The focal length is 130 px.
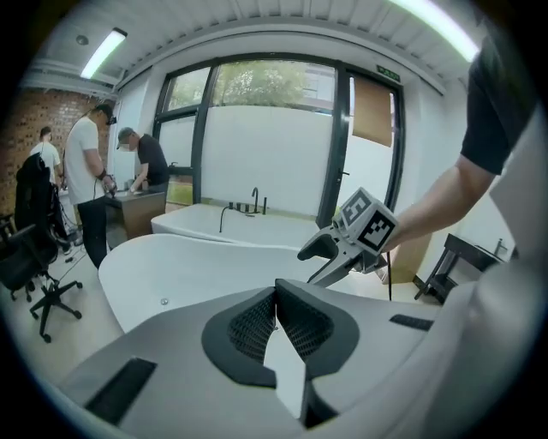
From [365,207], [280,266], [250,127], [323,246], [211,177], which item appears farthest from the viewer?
[211,177]

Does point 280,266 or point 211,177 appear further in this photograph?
point 211,177

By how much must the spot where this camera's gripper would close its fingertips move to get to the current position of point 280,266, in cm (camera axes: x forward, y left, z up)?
(60.0, -1.8, -21.7)

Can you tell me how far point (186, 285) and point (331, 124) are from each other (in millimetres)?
2039

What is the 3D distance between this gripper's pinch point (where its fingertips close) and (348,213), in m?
0.16

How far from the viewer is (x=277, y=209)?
152.2 cm

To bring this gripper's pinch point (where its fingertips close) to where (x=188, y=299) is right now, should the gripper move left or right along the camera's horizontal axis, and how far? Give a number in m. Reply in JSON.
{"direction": "left", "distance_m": 0.624}

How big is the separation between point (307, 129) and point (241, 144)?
764 mm

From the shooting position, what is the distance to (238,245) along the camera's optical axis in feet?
2.41

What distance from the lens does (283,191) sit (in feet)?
4.78

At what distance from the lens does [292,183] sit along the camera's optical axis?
4.670ft

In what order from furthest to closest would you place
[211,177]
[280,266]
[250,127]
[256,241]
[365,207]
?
[211,177] → [250,127] → [256,241] → [280,266] → [365,207]

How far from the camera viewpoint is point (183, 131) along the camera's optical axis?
1323mm

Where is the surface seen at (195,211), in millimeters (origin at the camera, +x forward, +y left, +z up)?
(1297, 888, 82)

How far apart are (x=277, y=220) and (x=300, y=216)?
1.005 feet

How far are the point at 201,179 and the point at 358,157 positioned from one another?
6.354ft

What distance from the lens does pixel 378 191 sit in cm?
132.7

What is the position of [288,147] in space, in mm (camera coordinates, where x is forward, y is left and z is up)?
(1315, -144, 792)

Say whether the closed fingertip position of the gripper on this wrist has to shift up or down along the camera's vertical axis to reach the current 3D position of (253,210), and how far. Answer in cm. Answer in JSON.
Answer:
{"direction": "up", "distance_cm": 15.0}

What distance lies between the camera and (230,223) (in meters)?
1.25

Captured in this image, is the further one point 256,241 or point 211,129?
point 211,129

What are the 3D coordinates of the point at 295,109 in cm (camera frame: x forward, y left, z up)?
(118.1, -22.2, 122.4)

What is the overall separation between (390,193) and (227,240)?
1.91 metres

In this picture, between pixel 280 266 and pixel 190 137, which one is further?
pixel 190 137

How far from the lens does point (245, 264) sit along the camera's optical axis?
0.73 metres

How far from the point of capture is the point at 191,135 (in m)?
1.33

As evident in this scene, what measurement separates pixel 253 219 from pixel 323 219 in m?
0.80
